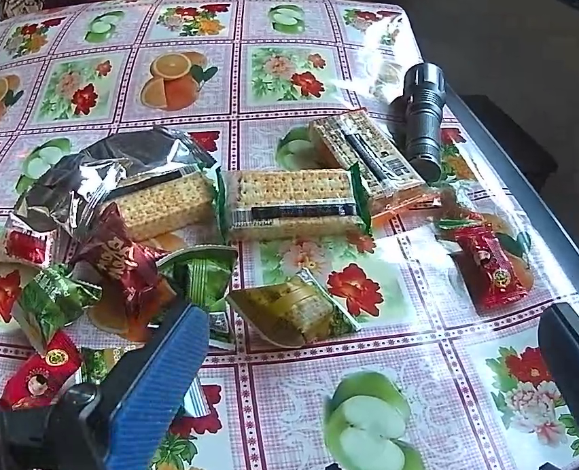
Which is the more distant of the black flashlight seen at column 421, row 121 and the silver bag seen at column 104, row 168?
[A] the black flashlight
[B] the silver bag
[A]
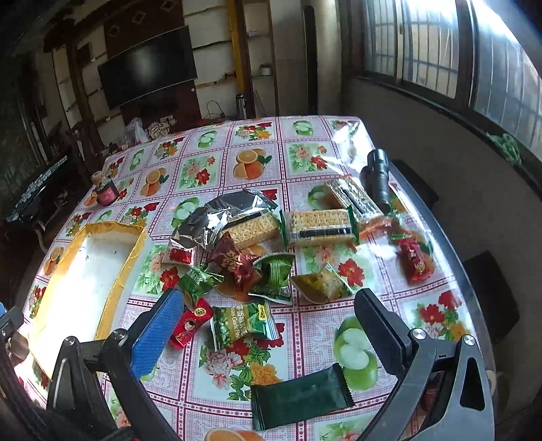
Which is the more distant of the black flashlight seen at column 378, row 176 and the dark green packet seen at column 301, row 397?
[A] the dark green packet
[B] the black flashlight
[B]
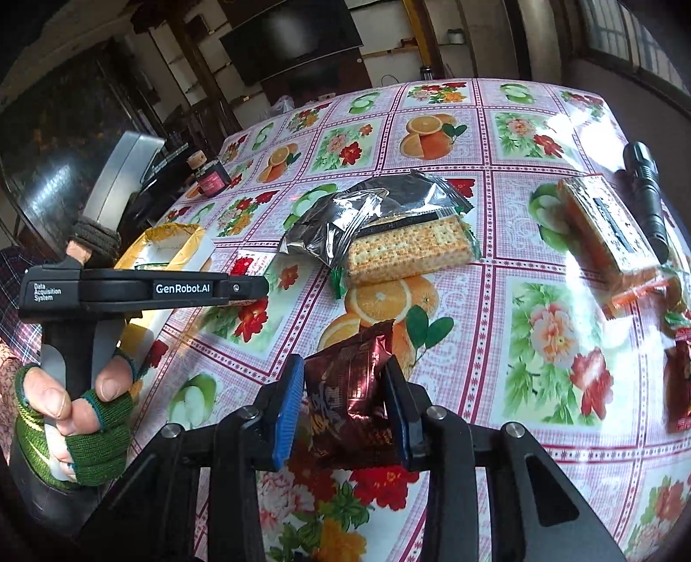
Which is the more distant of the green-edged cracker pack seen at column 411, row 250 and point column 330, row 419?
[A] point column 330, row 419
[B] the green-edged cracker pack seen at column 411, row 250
[B]
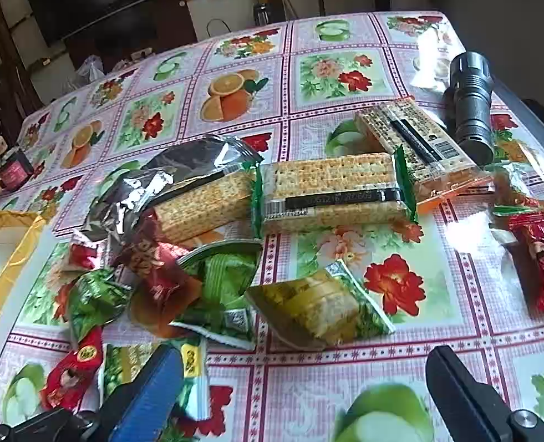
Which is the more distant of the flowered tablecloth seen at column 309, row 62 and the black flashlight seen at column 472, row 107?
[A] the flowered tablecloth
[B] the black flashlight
[A]
